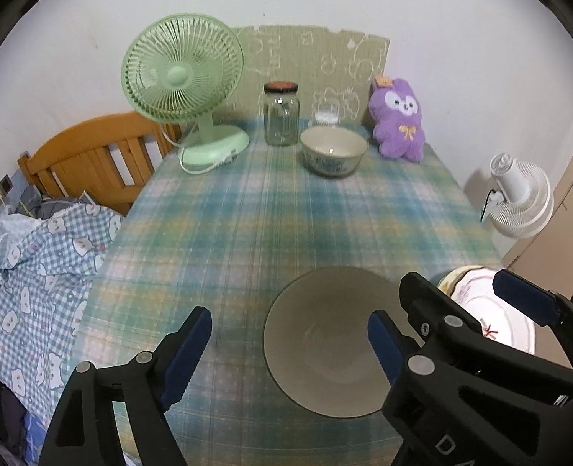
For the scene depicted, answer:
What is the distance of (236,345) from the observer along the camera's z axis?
23.3cm

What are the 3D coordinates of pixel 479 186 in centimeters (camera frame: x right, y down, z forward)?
(75.6, -19.8, 68.0)

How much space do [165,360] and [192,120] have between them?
0.43 metres

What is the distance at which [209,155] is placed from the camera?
46.1cm

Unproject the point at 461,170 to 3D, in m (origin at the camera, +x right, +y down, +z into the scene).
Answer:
(0.619, -0.233, 0.645)

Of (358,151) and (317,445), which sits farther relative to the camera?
(358,151)

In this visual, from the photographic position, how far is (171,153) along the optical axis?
0.51 metres

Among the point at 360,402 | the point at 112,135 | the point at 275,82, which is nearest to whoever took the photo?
the point at 360,402

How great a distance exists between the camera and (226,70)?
1.016 ft

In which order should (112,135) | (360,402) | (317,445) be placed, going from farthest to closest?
(112,135) → (317,445) → (360,402)

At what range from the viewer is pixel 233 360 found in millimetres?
222

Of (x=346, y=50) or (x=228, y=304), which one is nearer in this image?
(x=228, y=304)

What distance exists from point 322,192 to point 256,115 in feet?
1.11

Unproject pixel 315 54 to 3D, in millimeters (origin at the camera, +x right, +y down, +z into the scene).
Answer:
(67, -431, 446)

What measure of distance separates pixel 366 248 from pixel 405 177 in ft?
0.76

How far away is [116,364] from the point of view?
20.1 centimetres

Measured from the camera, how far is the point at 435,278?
0.28m

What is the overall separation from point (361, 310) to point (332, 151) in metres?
0.34

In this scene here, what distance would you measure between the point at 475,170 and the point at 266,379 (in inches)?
36.02

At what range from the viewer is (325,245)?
1.064 feet

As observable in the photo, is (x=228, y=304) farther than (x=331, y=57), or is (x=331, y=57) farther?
(x=331, y=57)

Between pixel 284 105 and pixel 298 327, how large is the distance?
1.367ft

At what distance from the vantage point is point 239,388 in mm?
201
